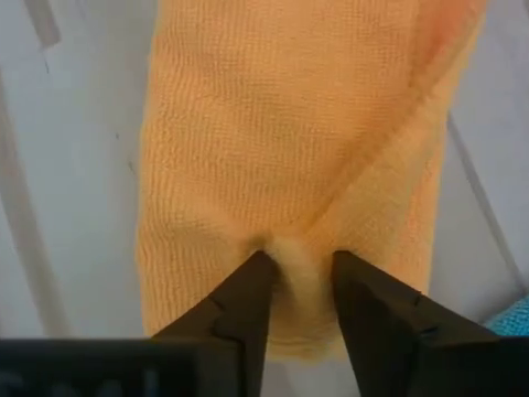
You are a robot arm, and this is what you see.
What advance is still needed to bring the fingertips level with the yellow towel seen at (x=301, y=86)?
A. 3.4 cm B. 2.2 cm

A.

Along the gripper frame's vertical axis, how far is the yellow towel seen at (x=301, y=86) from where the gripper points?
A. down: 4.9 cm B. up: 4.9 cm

B.

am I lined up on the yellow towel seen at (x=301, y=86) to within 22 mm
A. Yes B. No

B.

